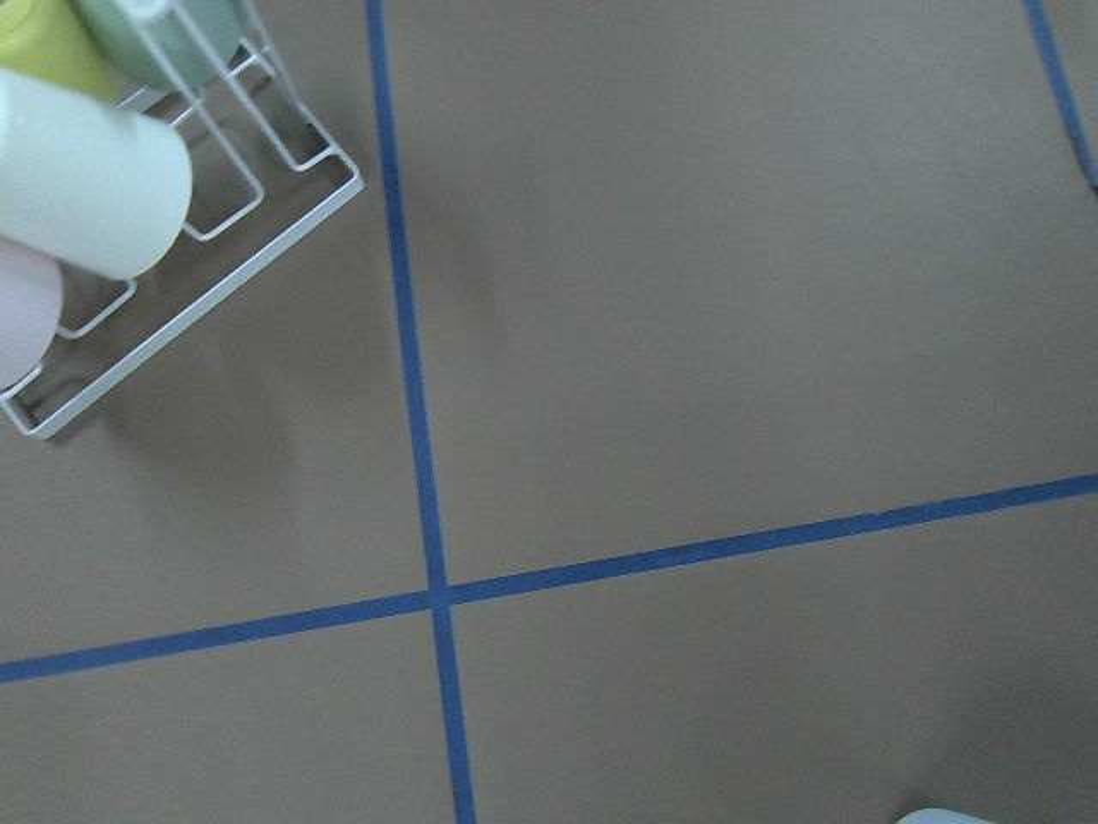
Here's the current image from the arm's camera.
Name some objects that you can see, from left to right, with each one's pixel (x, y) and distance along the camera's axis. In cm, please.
1. white round object: [31, 292]; 34.3 cm
2. yellow cup: [45, 40]; 32.2 cm
3. white round object: [88, 182]; 33.1 cm
4. white dish rack: [266, 170]; 46.5 cm

